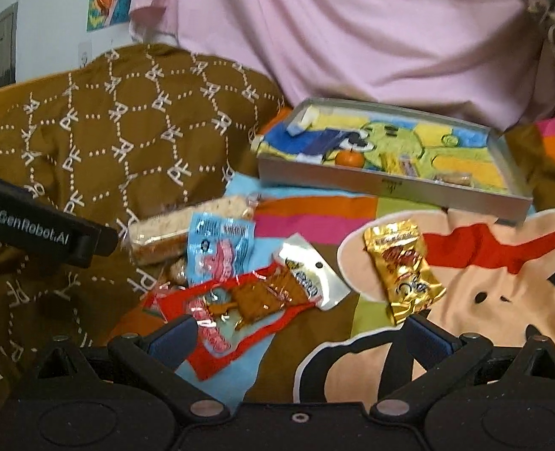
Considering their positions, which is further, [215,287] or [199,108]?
[199,108]

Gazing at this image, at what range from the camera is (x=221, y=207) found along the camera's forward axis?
12.10 inches

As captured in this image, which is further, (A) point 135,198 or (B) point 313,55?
(B) point 313,55

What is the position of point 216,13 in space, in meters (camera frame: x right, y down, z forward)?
(-0.128, -0.420, 0.522)

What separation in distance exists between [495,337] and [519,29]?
1.950ft

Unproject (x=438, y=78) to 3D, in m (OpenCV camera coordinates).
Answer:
(0.293, -0.278, 0.490)

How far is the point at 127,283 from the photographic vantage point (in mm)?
270

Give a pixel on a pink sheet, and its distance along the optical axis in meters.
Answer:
[361,33], 0.493 meters

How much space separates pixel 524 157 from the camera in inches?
13.49

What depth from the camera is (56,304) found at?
8.84 inches

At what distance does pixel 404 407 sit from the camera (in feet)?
0.173

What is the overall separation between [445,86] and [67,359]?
2.049 ft

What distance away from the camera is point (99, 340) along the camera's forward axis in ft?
0.703

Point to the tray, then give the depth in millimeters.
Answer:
(382, 190), 349 millimeters

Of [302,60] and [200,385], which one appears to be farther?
[302,60]

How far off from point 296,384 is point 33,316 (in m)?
0.231

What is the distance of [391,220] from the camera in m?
0.328

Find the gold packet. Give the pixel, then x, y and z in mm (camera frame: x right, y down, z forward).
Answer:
(403, 271), at (121, 44, 287)

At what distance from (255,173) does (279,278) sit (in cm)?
19.5

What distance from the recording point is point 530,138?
351 mm

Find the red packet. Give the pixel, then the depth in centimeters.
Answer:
(238, 309), 26.6 centimeters
